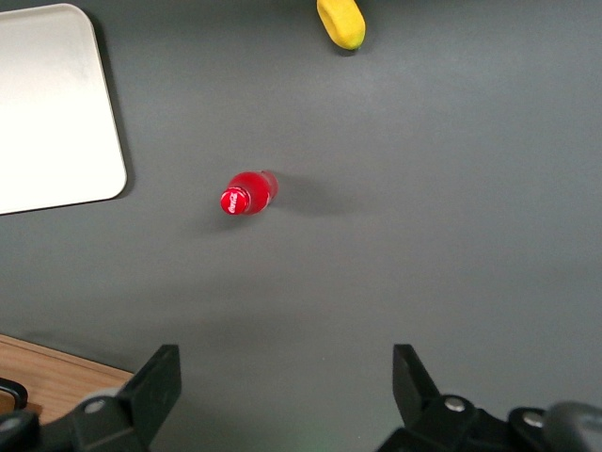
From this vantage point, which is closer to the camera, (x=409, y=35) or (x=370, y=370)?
(x=409, y=35)

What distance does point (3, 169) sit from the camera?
0.553 m

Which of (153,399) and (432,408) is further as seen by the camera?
(153,399)

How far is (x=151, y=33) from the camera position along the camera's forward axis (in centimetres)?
51.9

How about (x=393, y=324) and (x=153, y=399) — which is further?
(x=393, y=324)

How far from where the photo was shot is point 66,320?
0.595 metres

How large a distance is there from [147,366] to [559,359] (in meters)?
0.700

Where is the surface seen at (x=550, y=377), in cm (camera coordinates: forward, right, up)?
(60.8, 41.6, -25.5)

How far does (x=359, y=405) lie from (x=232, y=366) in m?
0.227

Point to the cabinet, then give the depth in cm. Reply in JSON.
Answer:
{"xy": [47, 378], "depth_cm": 55.2}

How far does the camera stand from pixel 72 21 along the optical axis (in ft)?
1.691

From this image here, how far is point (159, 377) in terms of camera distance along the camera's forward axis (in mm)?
123

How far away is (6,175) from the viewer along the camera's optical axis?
0.554 meters

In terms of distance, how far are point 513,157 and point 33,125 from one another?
0.726 m

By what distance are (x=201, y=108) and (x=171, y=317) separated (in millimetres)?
336

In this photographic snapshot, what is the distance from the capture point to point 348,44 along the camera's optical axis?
47.5cm

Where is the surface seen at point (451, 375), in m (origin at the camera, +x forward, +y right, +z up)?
(0.608, 0.248, -0.251)

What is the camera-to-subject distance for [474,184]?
1.805 ft
